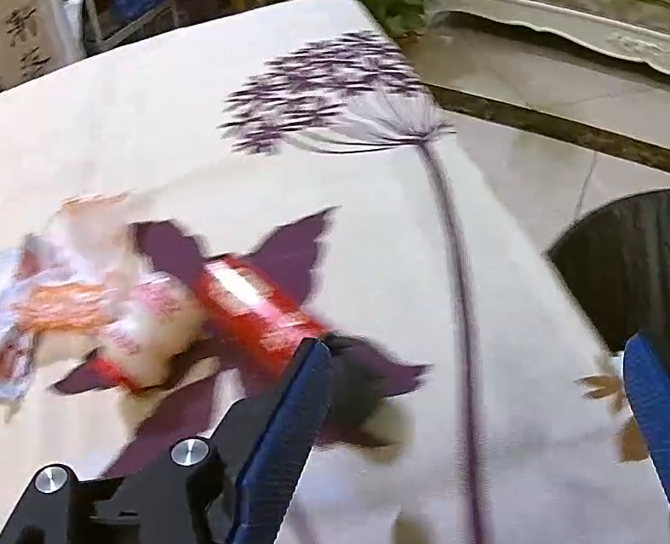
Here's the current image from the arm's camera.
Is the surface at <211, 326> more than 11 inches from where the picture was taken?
no

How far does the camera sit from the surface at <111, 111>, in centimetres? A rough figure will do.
30

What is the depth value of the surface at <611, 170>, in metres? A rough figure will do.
1.08

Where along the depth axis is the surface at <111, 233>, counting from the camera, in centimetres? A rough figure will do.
21

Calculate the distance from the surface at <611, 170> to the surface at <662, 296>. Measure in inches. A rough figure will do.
37

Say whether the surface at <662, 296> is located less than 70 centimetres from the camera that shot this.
yes

